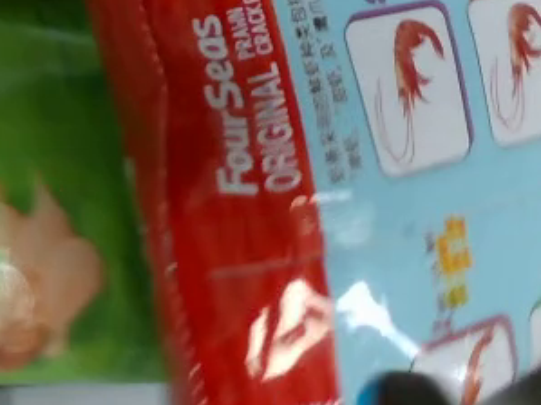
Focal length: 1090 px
**Do you think point (216, 160) or point (64, 49) is closer to the camera?**
Point (216, 160)

**Estimate the distance that separates the prawn cracker bag at (451, 145) and point (216, 160).**
5.8 cm

**Would you say the prawn cracker bag at (451, 145) sits under 10 cm away from the camera? Write 1 for yes and 0 for no.**
0

**Measure the straight-line distance from point (201, 60) to point (284, 192).**
3.2 cm

**Estimate the camera's range to point (284, 192).**
22.4 cm

**From where the camera sits, does point (84, 219) lie nearer than point (151, 118)? Write 1 for yes and 0 for no.**
0

**Guess how far point (201, 60) is from the lens.**
22.3 cm

**What is the depth value of point (351, 20)?**
24.0 cm

